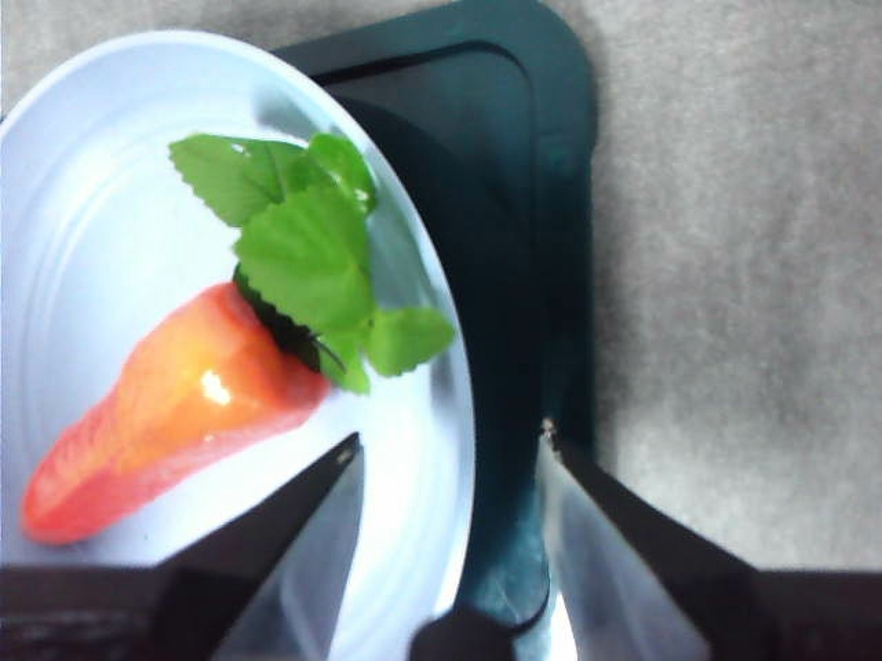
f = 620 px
Should the TCP slide left or right to align with the green vegetable seen at 301,203? -> left
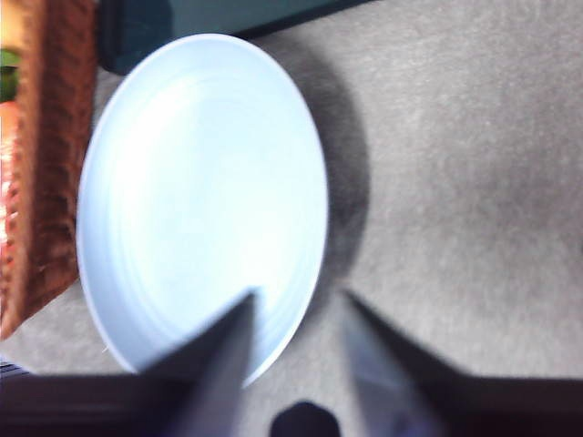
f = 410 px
Should the TCP slide left or right to align with the plate seen at 203,193? -> left
